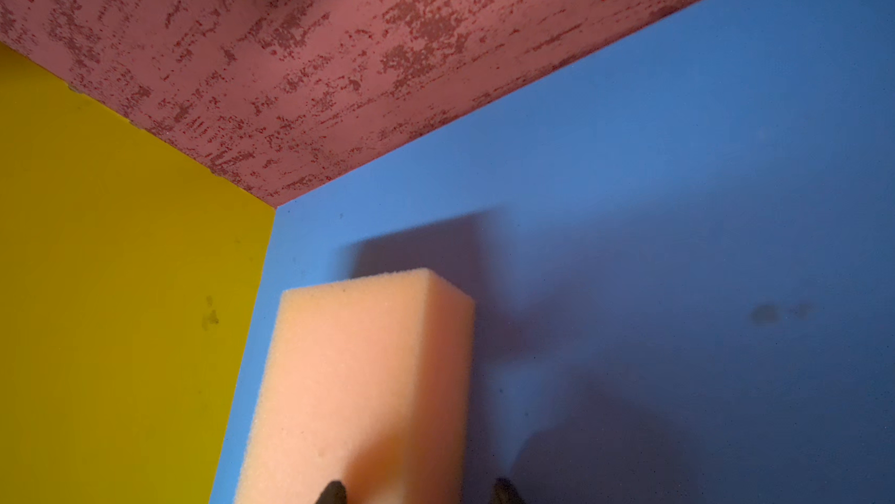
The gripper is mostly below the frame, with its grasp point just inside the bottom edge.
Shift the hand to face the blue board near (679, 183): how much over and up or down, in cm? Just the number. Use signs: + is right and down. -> 7.4, -7.0
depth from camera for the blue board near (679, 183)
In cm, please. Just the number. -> 9.6
